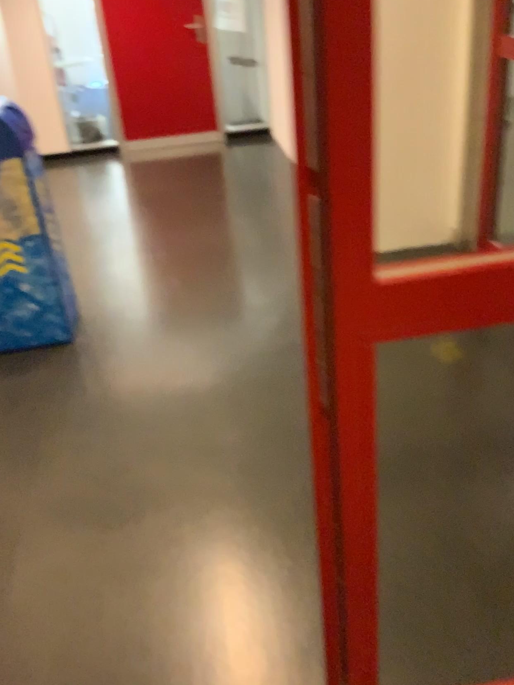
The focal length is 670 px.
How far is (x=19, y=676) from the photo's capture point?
166 centimetres

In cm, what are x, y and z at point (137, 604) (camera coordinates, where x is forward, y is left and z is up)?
(181, 32, -70)

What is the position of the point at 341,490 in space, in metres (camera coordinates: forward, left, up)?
(1.09, -0.14, -0.24)

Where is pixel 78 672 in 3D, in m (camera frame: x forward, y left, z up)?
(1.65, 0.44, -0.81)

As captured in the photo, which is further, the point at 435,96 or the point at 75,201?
the point at 75,201

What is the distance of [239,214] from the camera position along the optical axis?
4.66 metres

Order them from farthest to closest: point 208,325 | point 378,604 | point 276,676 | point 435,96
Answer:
point 435,96
point 208,325
point 378,604
point 276,676

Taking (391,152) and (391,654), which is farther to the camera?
(391,152)

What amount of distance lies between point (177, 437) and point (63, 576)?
68cm

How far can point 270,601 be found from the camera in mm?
1773

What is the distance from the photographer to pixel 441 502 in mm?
2076

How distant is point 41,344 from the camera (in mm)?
3120

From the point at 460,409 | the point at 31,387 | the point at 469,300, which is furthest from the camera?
the point at 31,387

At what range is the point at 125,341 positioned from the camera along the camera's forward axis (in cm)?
312

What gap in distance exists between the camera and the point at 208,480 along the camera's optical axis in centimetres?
223

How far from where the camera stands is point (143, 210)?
15.7ft

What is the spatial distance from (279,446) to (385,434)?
38 centimetres

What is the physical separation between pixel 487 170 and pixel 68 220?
2.77m

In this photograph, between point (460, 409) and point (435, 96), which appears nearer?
point (460, 409)

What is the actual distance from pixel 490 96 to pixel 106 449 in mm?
2310

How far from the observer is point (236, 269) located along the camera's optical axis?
12.3ft

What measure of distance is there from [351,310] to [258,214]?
383 centimetres

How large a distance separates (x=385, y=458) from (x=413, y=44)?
85.7 inches
